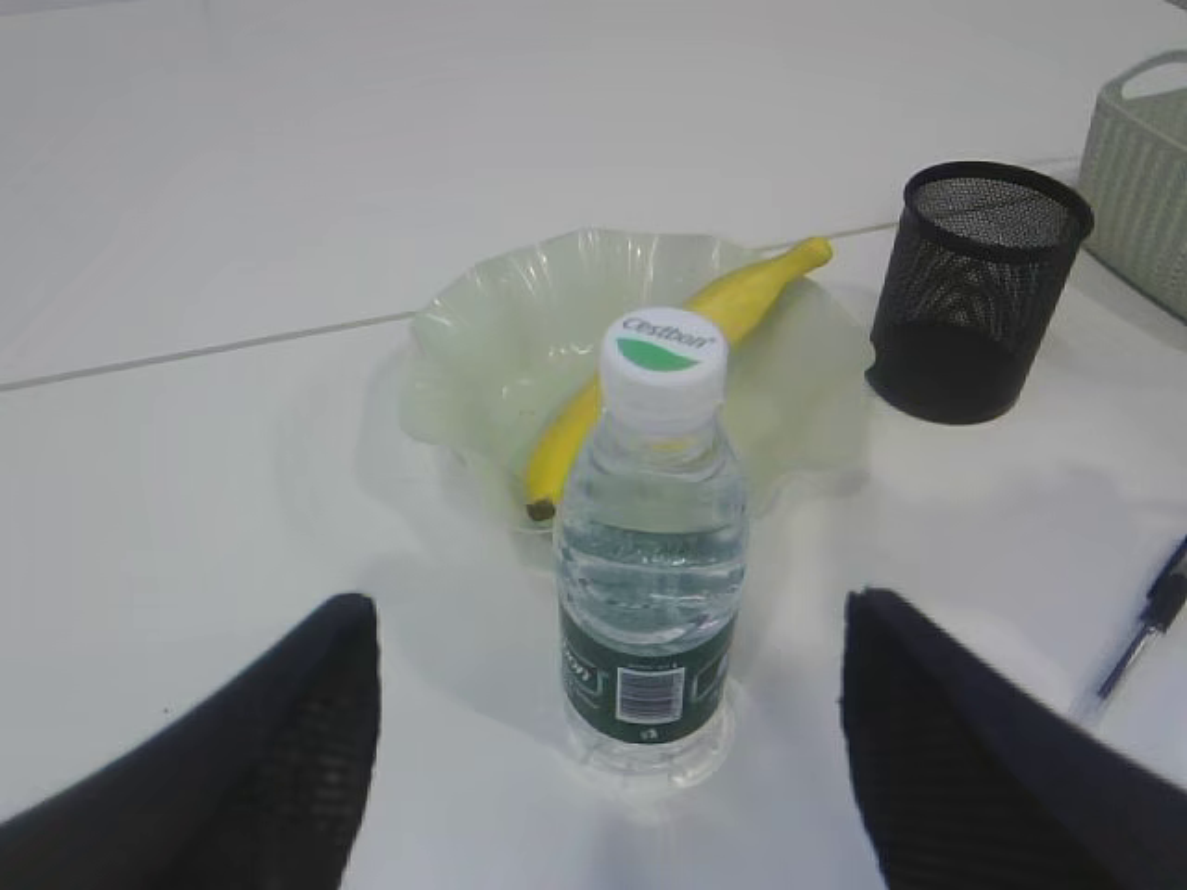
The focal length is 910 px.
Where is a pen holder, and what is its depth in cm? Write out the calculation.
Position in the image: (976, 290)
Edge pixels: (928, 419), (1012, 166)
Apparent size = √((1012 − 928)² + (419 − 166)²) = 267 px
Actual size ≈ 13.0 cm
Distance from the camera = focal length × actual size ÷ apparent size = 910 × 13.0 ÷ 267 = 44.3 cm
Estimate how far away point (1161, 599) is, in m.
0.377
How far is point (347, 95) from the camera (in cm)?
74.8
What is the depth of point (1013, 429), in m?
0.460
